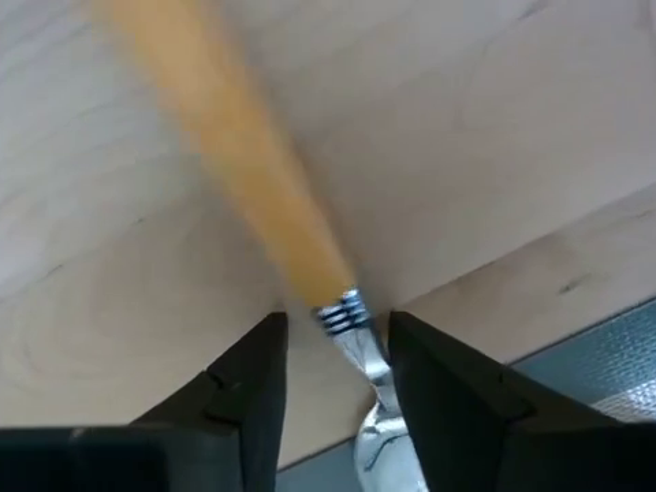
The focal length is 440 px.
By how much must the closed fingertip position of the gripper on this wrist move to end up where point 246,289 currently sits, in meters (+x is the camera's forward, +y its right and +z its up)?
(-0.013, -0.019, 0.011)

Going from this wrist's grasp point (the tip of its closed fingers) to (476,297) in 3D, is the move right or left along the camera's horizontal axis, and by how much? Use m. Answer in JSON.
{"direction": "right", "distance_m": 0.033}

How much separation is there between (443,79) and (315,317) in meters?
0.06

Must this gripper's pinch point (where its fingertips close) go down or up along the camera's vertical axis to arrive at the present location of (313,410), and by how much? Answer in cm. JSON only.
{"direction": "down", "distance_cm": 2.2}

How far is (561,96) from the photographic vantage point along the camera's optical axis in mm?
89

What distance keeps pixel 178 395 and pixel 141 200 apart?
4.1 cm

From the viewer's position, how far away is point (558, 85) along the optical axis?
0.09m

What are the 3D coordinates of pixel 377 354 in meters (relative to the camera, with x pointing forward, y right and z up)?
(0.105, 0.011, -0.026)

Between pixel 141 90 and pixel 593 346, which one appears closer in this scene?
pixel 141 90

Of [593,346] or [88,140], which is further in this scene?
[593,346]

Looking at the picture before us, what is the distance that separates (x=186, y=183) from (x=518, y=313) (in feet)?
0.27

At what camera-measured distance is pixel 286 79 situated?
7.9 centimetres

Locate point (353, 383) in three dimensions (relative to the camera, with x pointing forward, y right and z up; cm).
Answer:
(11.0, 0.6, -3.4)

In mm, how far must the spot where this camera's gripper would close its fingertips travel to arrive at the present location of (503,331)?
41

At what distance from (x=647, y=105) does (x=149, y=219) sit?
10.1cm

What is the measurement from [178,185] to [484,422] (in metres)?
0.07

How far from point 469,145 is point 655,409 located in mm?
95

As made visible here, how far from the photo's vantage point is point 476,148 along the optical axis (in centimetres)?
9.1

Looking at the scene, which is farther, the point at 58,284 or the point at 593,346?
the point at 593,346

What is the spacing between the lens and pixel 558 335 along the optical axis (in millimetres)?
113

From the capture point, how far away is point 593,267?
0.346 feet

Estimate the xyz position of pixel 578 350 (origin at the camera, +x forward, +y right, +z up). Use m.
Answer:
(0.115, 0.063, -0.026)

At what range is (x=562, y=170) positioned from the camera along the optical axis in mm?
95

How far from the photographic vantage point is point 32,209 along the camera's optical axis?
87 millimetres

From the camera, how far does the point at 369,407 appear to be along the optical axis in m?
0.11
